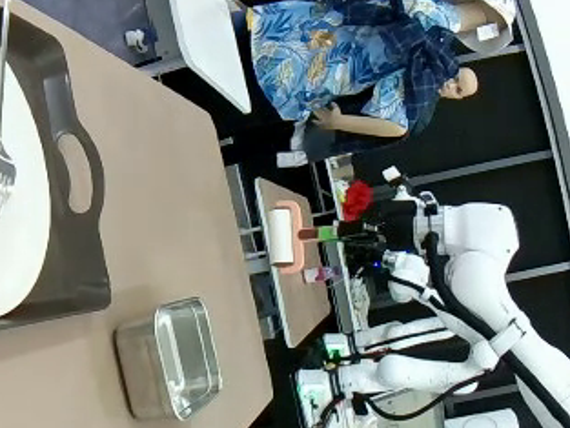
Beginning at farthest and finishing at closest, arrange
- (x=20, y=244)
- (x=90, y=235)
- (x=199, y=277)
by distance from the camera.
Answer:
(x=199, y=277) > (x=90, y=235) > (x=20, y=244)

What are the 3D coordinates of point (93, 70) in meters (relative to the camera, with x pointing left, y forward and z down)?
(0.236, 0.794, -0.184)

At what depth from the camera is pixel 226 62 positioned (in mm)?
1628

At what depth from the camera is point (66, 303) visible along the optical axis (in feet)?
1.900

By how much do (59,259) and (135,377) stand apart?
0.154 meters

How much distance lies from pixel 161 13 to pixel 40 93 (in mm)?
741

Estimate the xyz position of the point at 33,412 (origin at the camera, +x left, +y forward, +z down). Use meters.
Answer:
(0.206, 0.498, 0.161)

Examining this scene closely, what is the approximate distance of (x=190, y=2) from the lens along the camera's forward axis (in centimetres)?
139.7

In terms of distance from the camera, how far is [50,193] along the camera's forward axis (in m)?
0.605

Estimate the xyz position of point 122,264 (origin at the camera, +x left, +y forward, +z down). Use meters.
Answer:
(0.186, 0.742, 0.057)

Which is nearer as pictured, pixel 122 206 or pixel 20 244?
pixel 20 244

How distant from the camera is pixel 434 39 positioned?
1900 mm

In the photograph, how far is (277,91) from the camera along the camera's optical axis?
6.811ft

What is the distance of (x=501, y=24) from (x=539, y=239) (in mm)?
3141

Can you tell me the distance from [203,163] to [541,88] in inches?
157.18

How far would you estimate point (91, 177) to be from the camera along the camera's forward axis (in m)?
0.710

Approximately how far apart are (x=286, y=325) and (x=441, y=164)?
9.412 ft

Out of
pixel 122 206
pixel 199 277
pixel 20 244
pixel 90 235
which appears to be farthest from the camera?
pixel 199 277

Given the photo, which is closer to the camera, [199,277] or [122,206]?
[122,206]

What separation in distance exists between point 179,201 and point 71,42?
323 millimetres

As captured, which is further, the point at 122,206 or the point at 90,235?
the point at 122,206

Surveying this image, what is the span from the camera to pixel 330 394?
2.252 m

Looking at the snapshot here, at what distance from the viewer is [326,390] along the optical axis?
7.390ft
